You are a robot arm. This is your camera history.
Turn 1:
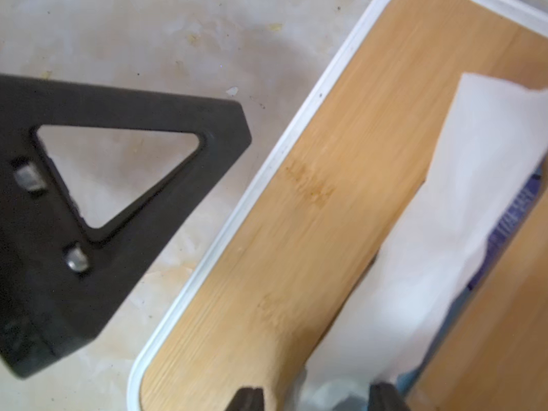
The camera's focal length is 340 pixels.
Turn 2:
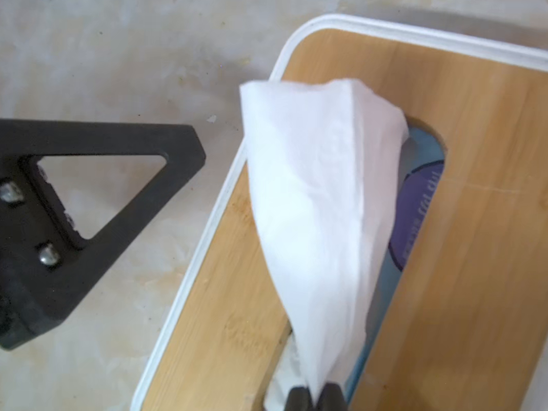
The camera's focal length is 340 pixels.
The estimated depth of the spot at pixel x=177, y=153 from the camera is 14.5 centimetres.
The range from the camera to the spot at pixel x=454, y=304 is 9.8 centimetres.
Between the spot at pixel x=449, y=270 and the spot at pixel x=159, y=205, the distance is 10.8 centimetres.
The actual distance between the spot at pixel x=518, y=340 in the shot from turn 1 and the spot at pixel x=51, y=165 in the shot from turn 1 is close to 13.3 centimetres.
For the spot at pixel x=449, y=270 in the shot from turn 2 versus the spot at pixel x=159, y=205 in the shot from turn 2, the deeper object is the spot at pixel x=159, y=205 in the shot from turn 2.
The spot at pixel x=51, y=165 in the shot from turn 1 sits 9.4 centimetres from the camera.
